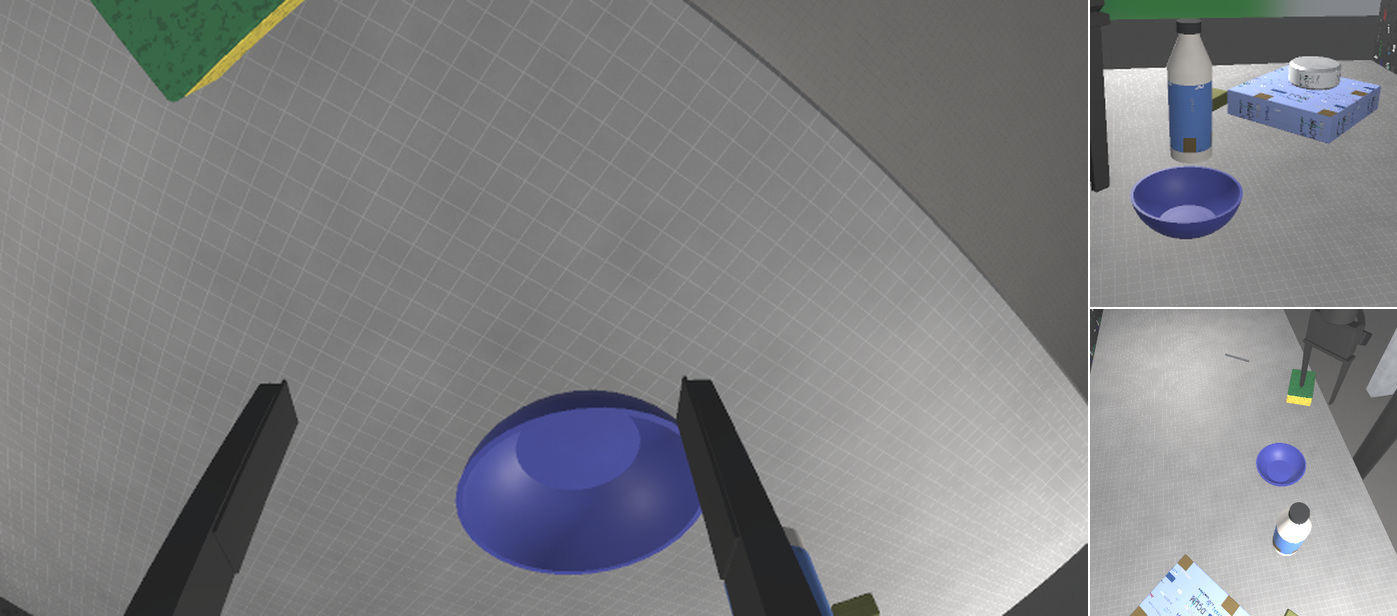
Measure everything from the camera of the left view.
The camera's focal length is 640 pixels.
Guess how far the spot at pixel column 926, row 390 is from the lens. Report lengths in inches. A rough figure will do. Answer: 12 inches
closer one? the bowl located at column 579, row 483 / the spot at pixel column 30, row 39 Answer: the spot at pixel column 30, row 39
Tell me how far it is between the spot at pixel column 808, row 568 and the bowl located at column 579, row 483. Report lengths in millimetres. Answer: 151 millimetres
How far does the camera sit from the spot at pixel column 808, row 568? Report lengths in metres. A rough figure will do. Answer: 0.33 metres
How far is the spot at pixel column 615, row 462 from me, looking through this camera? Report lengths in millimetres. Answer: 304 millimetres
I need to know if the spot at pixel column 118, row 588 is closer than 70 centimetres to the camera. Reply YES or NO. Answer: YES
